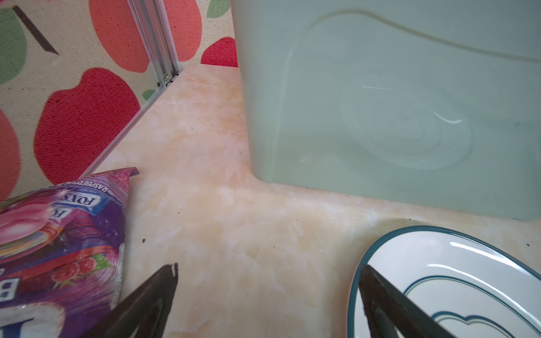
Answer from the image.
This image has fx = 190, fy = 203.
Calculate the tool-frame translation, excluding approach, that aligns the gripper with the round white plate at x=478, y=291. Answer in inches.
right by 6.6in, down by 2.5in
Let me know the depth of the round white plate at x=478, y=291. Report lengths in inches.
5.9in
